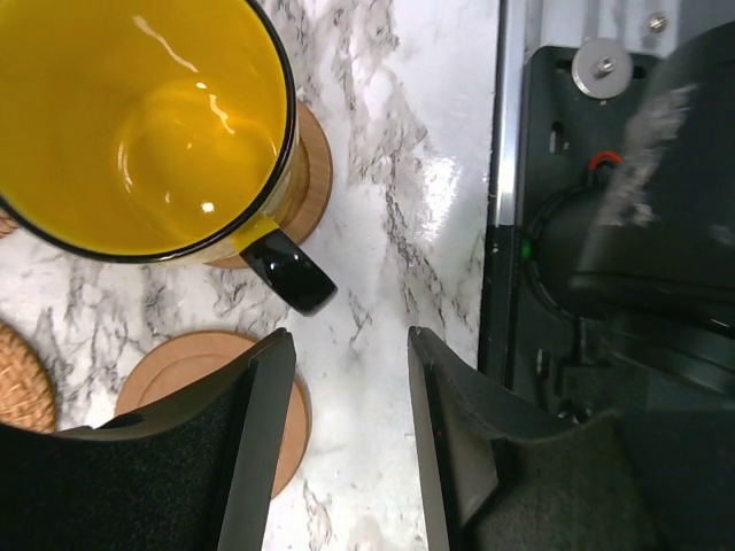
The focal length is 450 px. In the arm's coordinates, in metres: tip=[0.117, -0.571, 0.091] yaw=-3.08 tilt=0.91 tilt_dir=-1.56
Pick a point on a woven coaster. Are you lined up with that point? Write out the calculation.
Woven coaster: at (26, 389)
Spot straight below the gripper: (347, 324)
Offset right in the picture ≈ -0.147 m
Offset up in the picture ≈ -0.028 m
Picture right, in the arm's axes = (cos(yaw), sin(yaw)) = (cos(-3.08), sin(-3.08)) = (-0.998, -0.062)
Picture up, in the arm's axes = (-sin(yaw), cos(yaw)) = (0.062, -0.998)
Move = offset right × picture right + offset up × picture up = -0.147 × (-0.998, -0.062) + (-0.028) × (0.062, -0.998) = (0.145, 0.037) m
Target = tip + move = (0.117, -0.571) + (0.145, 0.037) = (0.262, -0.534) m
Distance to move = √(0.145² + 0.037²) = 0.150 m
Lined up (within 0.02 m)? 0.150 ≥ 0.02, so no
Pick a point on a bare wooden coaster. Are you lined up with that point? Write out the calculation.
Bare wooden coaster: at (310, 201)
Spot straight below the gripper: (347, 324)
Offset right in the picture ≈ -0.017 m
Offset up in the picture ≈ 0.058 m
Picture right, in the arm's axes = (cos(yaw), sin(yaw)) = (cos(-3.08), sin(-3.08)) = (-0.998, -0.062)
Picture up, in the arm's axes = (-sin(yaw), cos(yaw)) = (0.062, -0.998)
Move = offset right × picture right + offset up × picture up = -0.017 × (-0.998, -0.062) + 0.058 × (0.062, -0.998) = (0.021, -0.057) m
Target = tip + move = (0.117, -0.571) + (0.021, -0.057) = (0.138, -0.628) m
Distance to move = √(0.021² + (-0.057)²) = 0.061 m
Lined up (within 0.02 m)? 0.061 ≥ 0.02, so no
